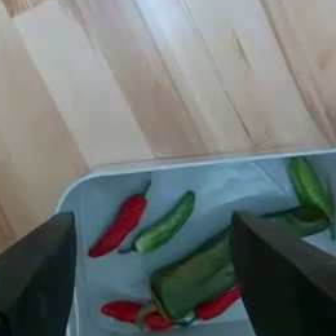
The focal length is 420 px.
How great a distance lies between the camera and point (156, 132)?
0.292 meters

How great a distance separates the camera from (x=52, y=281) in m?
0.076

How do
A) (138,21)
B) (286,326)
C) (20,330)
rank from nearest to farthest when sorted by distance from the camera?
1. (20,330)
2. (286,326)
3. (138,21)

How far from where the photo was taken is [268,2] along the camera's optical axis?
0.959 feet

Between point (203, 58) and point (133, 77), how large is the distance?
0.049m

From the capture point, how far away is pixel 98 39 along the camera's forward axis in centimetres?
27.7

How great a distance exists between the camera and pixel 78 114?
0.282 m

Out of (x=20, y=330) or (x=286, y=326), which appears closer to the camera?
(x=20, y=330)

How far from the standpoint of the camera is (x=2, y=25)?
26.5cm

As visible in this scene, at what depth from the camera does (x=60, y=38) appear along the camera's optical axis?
10.73 inches

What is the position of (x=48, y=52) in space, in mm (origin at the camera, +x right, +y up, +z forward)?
(-80, 77, 273)

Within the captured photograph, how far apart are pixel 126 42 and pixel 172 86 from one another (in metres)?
0.043

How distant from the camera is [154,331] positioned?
1.006ft

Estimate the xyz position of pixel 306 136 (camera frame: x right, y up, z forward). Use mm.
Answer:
(96, 23, 310)

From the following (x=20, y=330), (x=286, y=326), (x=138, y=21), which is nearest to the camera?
(x=20, y=330)

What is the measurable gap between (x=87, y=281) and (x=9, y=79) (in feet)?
0.491

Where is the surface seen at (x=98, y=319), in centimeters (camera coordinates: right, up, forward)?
(-5.0, -10.9, 30.2)

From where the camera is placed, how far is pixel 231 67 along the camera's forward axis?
29.5cm

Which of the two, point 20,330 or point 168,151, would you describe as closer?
point 20,330

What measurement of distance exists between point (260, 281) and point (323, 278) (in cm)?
1.9

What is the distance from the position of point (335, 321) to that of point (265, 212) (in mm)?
248
